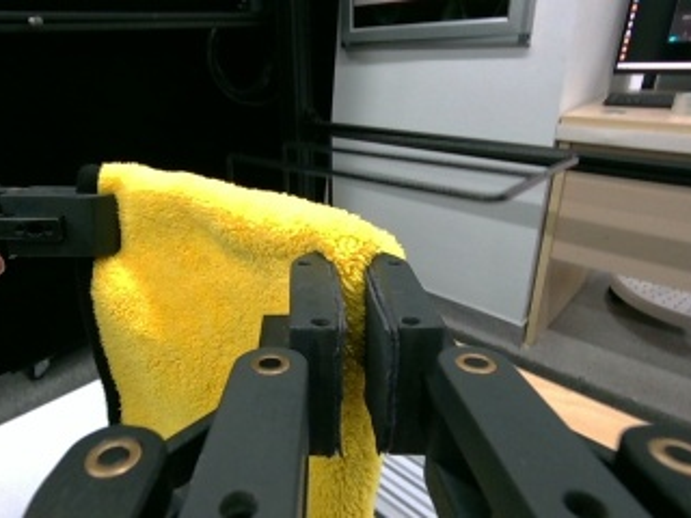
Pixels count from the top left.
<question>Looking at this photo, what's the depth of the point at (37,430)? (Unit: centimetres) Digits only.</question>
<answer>42.6</answer>
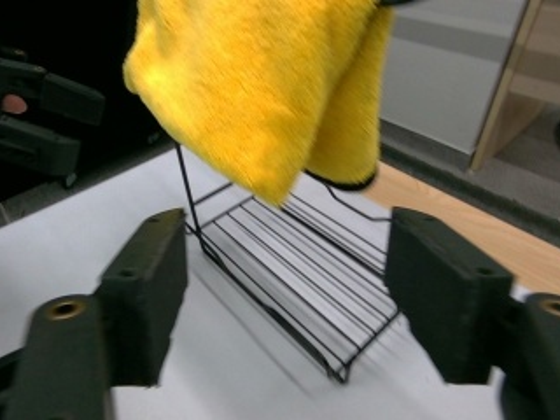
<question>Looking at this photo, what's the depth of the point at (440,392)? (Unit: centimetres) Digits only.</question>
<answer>29.4</answer>
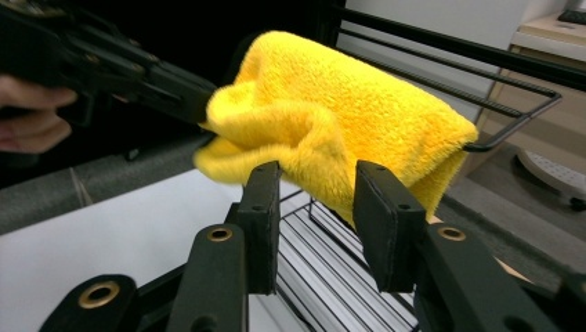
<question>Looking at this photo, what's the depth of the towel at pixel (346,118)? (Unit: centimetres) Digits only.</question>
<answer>15.0</answer>
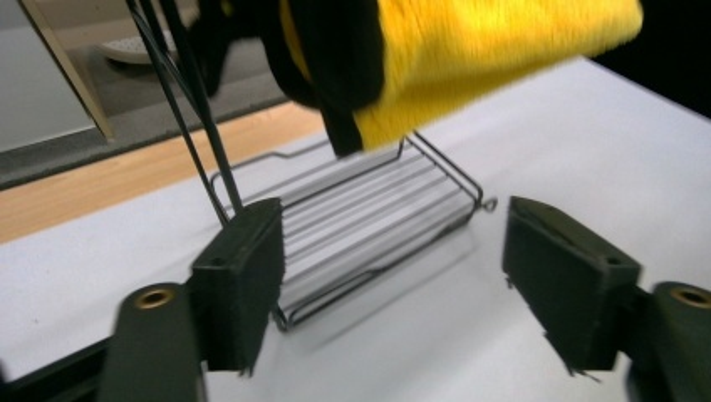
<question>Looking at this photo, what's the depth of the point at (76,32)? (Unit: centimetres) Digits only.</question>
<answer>106.9</answer>
